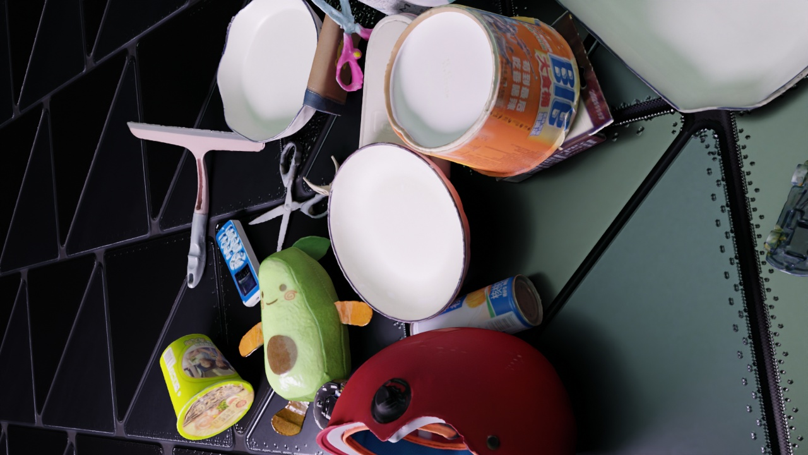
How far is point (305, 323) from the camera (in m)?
0.680
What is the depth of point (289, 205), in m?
0.787
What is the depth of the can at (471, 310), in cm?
60.0
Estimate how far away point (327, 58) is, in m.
0.678
